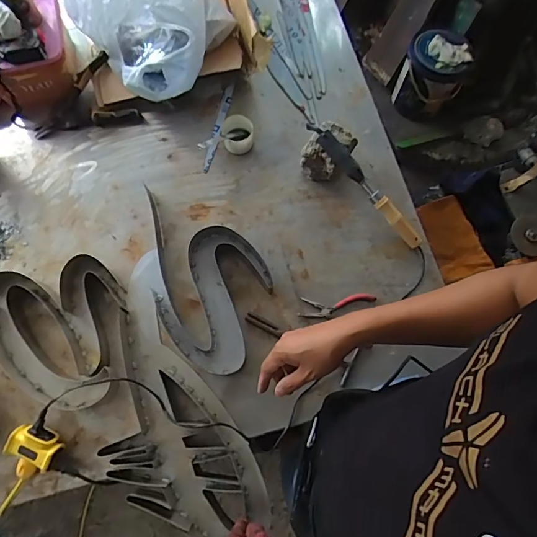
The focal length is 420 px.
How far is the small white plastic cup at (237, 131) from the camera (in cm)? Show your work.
Edge pixels: (237, 114), (237, 155)
Physical span ~ 9.0 cm
Span in pixels = 155 - 114 = 41 px
Distance = focal length * physical span / span in pixels = 420 * 9.0 / 41 = 92.2 cm
